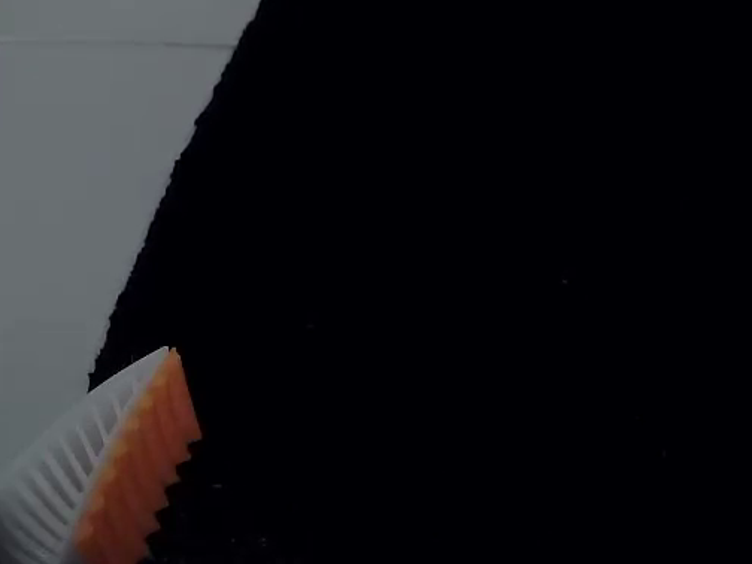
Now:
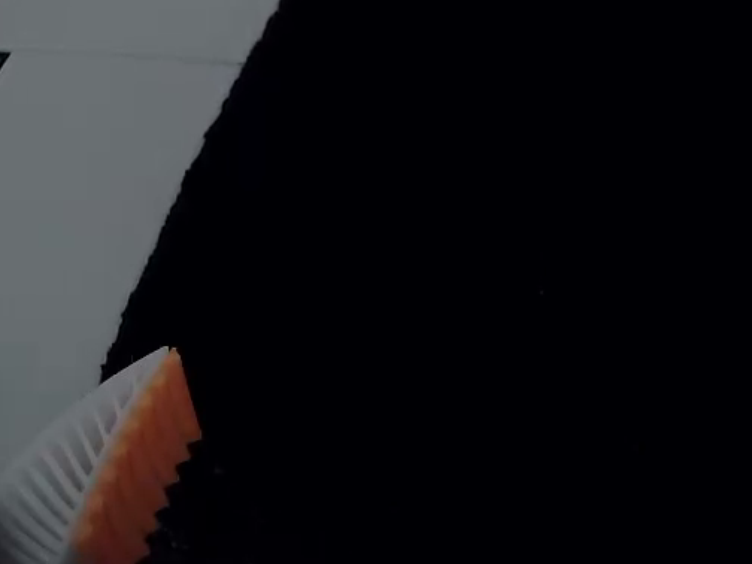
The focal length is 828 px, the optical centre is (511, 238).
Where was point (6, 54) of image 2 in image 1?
out of view
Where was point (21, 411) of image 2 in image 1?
[9, 422]
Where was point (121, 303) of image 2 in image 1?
[109, 305]
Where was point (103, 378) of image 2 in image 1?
[94, 383]
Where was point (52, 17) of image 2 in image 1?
[38, 7]
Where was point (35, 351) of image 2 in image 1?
[21, 358]
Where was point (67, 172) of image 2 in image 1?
[53, 167]
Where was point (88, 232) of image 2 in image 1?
[75, 229]
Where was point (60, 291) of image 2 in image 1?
[47, 294]
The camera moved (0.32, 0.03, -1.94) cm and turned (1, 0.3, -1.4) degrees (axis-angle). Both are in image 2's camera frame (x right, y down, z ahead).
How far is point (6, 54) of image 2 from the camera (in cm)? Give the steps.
Same point in image 1: out of view, so can't triangulate
Depth ≈ 33.5 cm
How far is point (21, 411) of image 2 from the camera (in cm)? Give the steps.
Same point in image 1: (9, 422)
Lens distortion: too large to triangulate
Depth ≈ 23.6 cm
